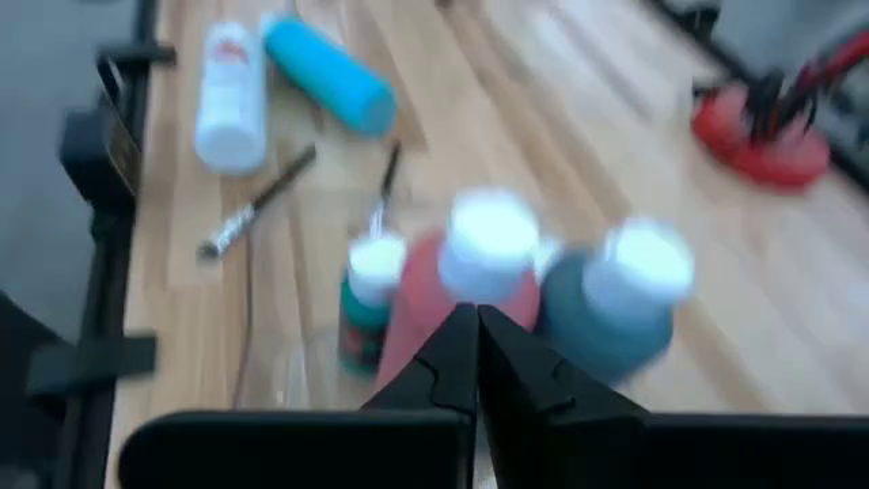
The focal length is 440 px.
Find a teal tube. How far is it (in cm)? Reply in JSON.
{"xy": [350, 90], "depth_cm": 36.8}
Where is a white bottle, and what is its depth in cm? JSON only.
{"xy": [231, 117], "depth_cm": 31.1}
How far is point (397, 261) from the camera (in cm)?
19.3
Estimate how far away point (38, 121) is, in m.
1.41
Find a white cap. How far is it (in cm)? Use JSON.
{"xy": [493, 232], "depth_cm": 13.0}
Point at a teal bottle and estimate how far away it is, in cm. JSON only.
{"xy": [617, 285], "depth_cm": 13.7}
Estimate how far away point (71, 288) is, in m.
1.10
